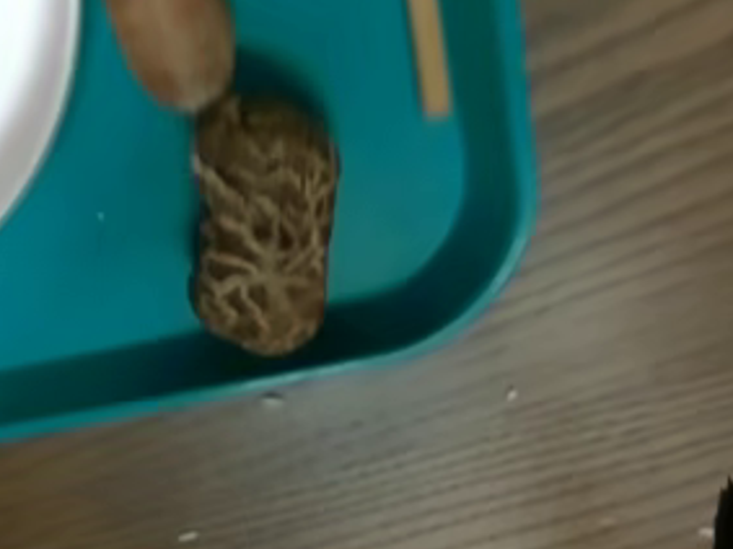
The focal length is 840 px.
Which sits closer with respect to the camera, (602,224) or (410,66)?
(410,66)

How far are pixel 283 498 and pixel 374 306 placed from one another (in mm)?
76

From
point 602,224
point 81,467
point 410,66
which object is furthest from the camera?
point 81,467

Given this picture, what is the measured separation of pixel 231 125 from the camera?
193 mm

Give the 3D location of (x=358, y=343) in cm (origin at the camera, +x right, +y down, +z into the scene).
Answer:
(-0.2, 1.9, 23.7)

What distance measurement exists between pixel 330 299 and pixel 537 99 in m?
0.078

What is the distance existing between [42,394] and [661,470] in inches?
7.54

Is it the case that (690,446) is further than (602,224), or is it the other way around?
(690,446)

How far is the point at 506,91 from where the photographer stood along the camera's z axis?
0.659 ft

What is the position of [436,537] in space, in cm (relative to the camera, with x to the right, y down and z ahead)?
(2.2, 8.5, 28.4)

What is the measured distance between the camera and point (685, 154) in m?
0.230

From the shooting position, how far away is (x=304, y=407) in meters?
0.258

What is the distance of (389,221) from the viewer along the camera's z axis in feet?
0.752

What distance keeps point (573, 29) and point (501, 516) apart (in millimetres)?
157

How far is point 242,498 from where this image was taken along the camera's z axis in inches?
10.69

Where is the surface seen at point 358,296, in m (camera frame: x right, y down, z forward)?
(-0.002, 0.006, 0.238)

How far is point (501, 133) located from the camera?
0.687 ft

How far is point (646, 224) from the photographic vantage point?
0.782 feet

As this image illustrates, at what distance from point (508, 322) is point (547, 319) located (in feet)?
0.037

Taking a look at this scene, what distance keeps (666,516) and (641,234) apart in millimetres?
103

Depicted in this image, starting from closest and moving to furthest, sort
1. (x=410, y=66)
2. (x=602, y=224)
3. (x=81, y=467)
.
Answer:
1. (x=410, y=66)
2. (x=602, y=224)
3. (x=81, y=467)

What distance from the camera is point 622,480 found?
0.278 meters

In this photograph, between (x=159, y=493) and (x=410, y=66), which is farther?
(x=159, y=493)
